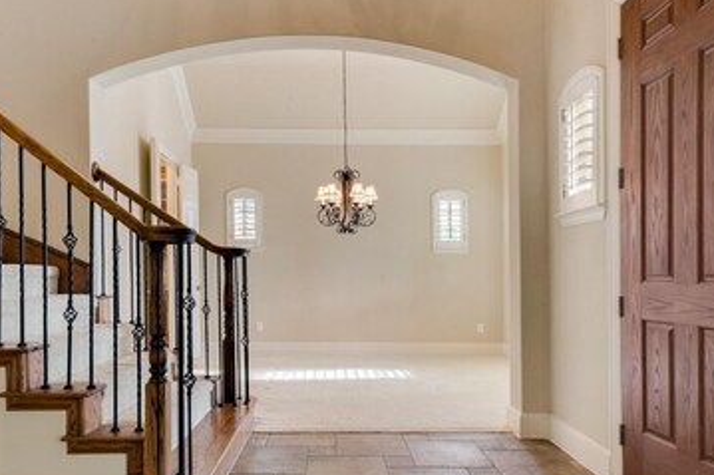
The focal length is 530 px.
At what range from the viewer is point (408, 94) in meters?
7.67

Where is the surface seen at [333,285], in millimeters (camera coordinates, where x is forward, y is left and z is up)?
(7905, 378, -747)

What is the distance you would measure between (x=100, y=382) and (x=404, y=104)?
20.5 feet

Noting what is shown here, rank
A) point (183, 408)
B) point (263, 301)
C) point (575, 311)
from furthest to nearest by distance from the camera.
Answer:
point (263, 301) > point (575, 311) > point (183, 408)

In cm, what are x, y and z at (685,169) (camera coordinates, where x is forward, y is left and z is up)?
(226, -133, 26)

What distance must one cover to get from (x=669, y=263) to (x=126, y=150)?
4.29 meters

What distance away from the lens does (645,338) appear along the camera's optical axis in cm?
246

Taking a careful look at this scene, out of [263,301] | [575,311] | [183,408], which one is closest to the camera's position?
[183,408]

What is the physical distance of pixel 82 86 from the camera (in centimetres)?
340

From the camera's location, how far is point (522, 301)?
3510mm

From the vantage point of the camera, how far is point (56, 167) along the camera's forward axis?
230cm

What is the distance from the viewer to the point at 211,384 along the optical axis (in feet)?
11.1

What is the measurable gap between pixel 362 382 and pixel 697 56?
4.10 meters

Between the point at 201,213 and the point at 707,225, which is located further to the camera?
the point at 201,213

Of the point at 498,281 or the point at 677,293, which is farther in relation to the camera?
the point at 498,281

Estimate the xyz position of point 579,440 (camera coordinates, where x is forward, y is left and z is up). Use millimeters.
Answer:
(2983, -1262, -1166)

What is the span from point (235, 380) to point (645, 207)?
8.64 feet

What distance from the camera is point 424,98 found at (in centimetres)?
772

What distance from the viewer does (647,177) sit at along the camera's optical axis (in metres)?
2.51

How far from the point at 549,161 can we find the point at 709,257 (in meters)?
1.57

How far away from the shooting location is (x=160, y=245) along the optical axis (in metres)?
2.00

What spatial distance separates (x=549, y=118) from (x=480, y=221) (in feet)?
15.1
